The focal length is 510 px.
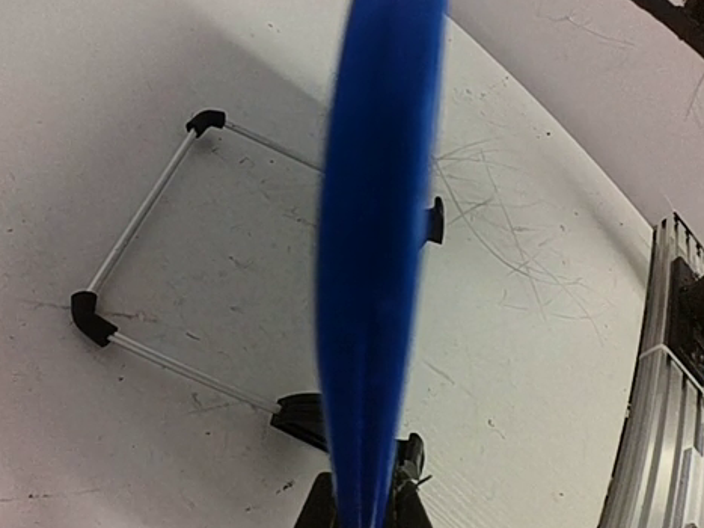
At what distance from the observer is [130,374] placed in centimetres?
20.2

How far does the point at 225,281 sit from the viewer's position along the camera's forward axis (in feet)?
0.82

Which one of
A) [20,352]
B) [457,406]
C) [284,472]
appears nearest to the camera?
[20,352]

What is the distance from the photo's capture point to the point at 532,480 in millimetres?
282

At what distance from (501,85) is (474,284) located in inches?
13.91

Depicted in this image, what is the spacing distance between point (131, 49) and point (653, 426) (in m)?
0.49

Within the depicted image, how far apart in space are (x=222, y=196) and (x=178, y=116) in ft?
0.21

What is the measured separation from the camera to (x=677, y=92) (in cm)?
55.2

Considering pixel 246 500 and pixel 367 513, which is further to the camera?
pixel 246 500

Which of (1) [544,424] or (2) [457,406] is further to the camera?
(1) [544,424]

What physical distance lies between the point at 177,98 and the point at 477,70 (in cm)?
40.3

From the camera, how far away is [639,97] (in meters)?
0.58

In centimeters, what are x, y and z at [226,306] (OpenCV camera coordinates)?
(-6.1, 2.1, 24.4)

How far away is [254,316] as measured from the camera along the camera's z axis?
0.818 feet

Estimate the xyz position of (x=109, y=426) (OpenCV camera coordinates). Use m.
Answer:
(-0.098, 0.066, 0.185)

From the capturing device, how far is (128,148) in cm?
26.1

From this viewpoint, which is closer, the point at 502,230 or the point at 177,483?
the point at 177,483

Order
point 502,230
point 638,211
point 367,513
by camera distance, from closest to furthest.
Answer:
point 367,513
point 502,230
point 638,211

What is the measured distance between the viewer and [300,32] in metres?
0.42

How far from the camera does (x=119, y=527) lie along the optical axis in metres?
0.17

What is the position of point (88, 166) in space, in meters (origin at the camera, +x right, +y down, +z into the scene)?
(-0.139, -0.049, 0.241)

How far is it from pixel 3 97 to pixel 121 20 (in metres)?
0.12

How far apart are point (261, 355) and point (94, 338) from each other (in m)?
0.08
